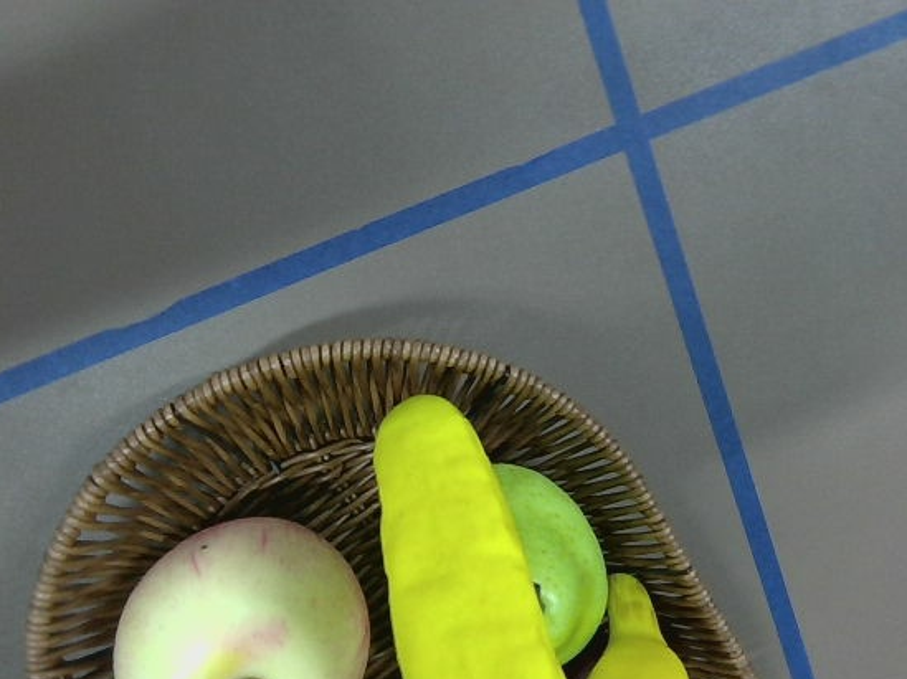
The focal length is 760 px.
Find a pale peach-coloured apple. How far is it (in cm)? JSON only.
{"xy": [243, 643], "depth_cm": 23.3}
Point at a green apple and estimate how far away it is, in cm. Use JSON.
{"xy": [567, 565], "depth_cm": 25.4}
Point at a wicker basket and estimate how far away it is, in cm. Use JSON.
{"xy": [270, 438], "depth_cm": 27.7}
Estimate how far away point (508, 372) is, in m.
0.261
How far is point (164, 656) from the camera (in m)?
0.231
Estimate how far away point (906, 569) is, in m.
0.345
